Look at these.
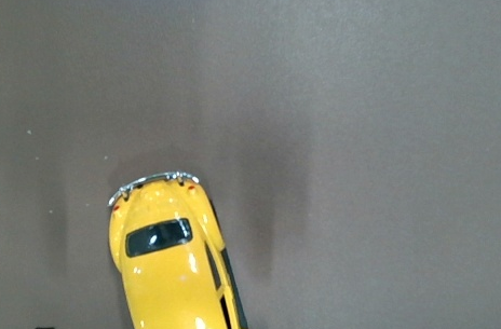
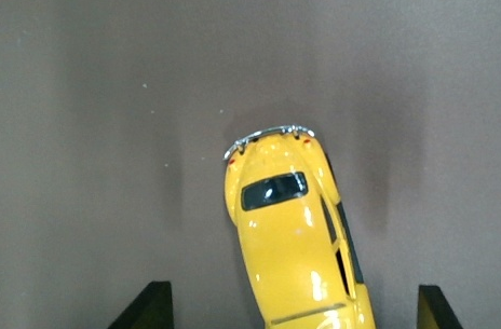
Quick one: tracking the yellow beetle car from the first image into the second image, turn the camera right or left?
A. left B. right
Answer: B. right
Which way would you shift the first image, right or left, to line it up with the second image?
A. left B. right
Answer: B. right
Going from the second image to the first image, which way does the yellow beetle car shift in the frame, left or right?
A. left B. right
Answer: A. left
